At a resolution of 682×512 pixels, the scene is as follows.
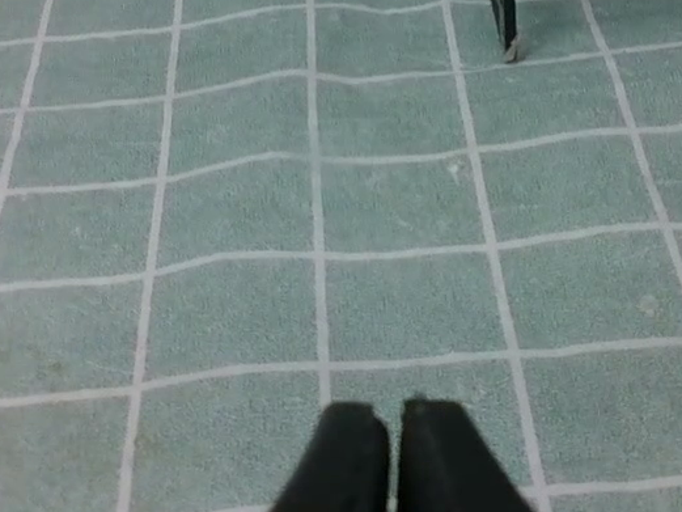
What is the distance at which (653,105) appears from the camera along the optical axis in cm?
36.3

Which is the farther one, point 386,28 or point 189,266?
point 386,28

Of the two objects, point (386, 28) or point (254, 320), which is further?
point (386, 28)

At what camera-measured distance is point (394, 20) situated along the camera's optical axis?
408 mm

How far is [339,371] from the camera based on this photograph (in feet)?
0.984

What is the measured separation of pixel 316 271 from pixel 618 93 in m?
0.118

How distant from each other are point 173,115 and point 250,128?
27 millimetres

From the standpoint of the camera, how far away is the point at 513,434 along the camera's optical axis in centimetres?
28.3

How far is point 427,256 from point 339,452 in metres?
0.225

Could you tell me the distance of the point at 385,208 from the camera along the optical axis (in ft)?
1.118

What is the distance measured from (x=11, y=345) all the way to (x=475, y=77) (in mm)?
167

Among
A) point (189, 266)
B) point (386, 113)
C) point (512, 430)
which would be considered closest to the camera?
point (512, 430)

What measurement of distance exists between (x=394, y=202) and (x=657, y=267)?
3.01 inches

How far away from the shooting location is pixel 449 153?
355mm

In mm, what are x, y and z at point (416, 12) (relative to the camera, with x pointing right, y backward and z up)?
(27, -409, 85)

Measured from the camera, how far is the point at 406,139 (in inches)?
14.24

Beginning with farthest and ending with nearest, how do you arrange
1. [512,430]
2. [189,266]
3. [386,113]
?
1. [386,113]
2. [189,266]
3. [512,430]

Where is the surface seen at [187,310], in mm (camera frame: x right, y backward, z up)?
(-41, -318, -15)

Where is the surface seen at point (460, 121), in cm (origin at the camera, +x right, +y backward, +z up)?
(3.7, -36.6, 4.2)

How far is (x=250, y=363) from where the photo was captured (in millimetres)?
304

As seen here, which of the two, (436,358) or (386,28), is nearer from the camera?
(436,358)

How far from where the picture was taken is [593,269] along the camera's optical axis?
317 millimetres

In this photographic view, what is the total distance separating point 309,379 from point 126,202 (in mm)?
90
